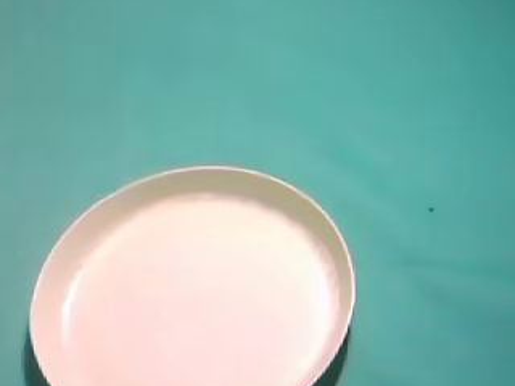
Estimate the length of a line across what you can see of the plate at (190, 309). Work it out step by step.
Real size ≈ 18.5 cm
Edge pixels: (35, 357), (348, 253)
Size in pixels = √((348 - 35)² + (357 - 253)²) = 330 px
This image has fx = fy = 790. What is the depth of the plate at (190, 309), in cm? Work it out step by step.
Distance = focal length · real size / size in pixels = 790 · 18.5 / 330 = 44.3 cm
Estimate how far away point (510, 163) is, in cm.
52.8
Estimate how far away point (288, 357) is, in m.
0.449
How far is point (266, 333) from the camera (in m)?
0.459
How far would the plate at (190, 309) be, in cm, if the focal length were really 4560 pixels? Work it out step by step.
Distance = focal length · real size / size in pixels = 4560 · 18.5 / 330 = 255.6 cm
